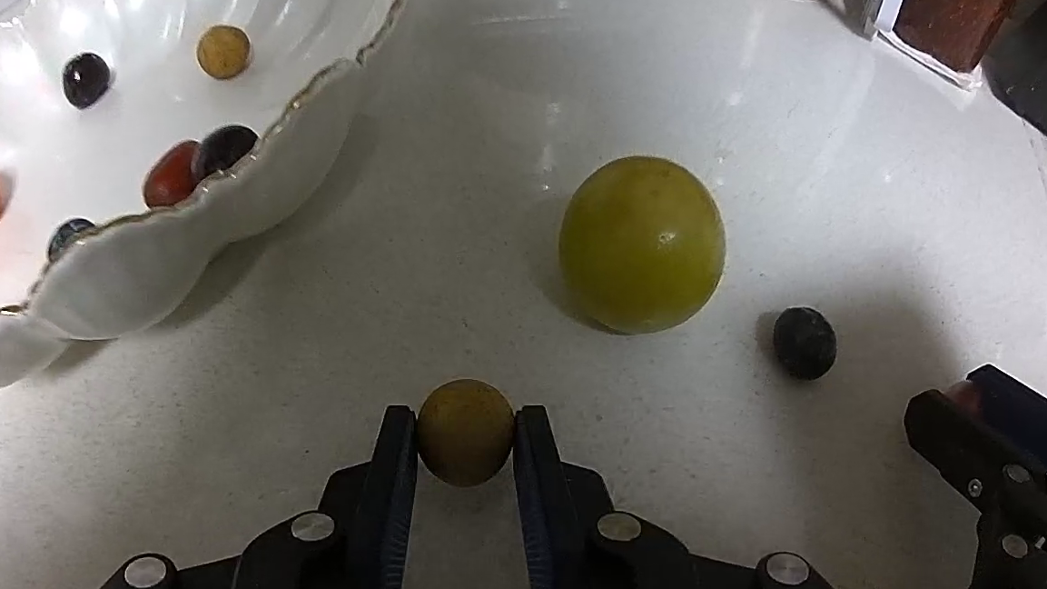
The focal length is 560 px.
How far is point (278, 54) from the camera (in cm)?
23.6
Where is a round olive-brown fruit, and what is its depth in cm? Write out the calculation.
Pixel: (462, 431)
Endpoints: (465, 379), (465, 486)
Size in the image = 486 - 379 = 107 px
Real size ≈ 2.3 cm
Distance from the camera = focal length × real size / size in the image = 560 × 2.3 / 107 = 12.0 cm
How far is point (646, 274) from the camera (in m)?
0.133
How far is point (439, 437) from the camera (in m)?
0.111
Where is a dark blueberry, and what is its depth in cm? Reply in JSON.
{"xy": [805, 344], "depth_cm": 14.0}
